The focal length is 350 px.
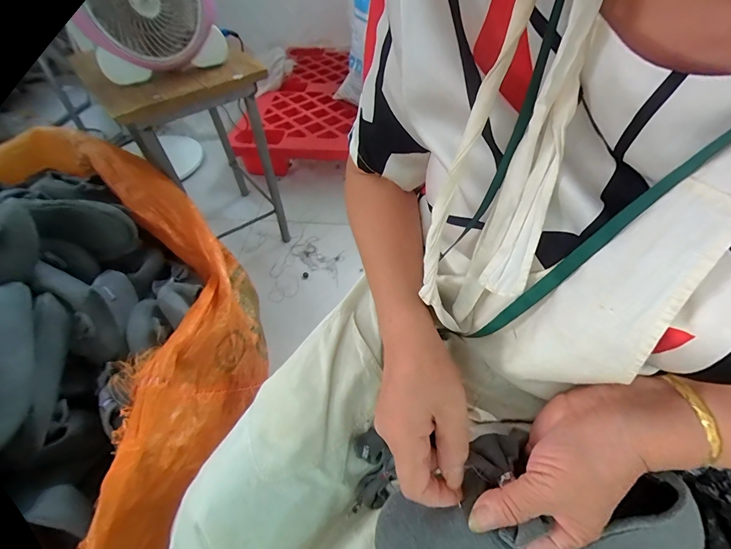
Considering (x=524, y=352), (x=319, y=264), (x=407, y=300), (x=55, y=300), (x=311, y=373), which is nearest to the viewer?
(x=524, y=352)

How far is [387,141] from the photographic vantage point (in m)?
0.318

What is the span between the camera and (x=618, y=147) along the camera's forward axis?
0.160m

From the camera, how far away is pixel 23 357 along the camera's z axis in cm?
49.7

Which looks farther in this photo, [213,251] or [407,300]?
[213,251]

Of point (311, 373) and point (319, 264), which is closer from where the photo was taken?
point (311, 373)

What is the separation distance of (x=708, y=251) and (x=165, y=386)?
20.13 inches

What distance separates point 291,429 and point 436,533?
0.503ft

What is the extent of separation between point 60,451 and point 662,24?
81.0 centimetres

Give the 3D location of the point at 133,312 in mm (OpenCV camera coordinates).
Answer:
(-405, 65, 602)

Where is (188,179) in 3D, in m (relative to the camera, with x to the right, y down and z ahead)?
(-0.746, -0.398, 1.452)

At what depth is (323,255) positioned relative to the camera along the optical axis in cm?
107.9

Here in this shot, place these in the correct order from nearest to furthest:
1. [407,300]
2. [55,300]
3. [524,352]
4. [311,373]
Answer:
[524,352], [407,300], [311,373], [55,300]

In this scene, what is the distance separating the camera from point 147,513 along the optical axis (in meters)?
0.422

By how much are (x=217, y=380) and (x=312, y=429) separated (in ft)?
0.833

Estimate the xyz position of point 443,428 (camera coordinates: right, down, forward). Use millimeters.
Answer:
(58, 113, 253)

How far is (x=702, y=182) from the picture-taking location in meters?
0.137

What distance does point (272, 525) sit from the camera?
30.7 cm

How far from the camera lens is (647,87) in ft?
0.449

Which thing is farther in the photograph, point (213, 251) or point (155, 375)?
point (213, 251)

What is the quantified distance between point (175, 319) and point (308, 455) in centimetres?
40.7

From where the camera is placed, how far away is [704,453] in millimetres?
212

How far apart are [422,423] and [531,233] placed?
0.152 m
